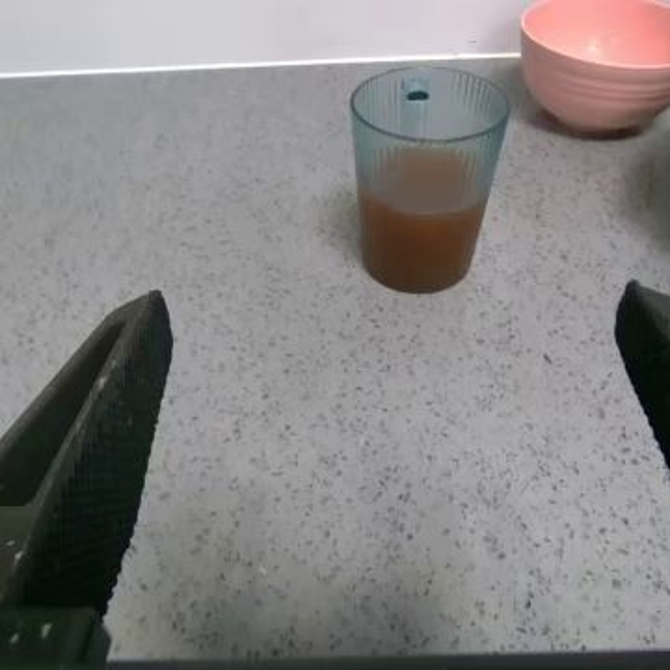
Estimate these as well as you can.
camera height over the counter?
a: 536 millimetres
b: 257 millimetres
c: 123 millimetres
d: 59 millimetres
b

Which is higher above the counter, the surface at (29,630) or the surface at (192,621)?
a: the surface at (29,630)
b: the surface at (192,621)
a

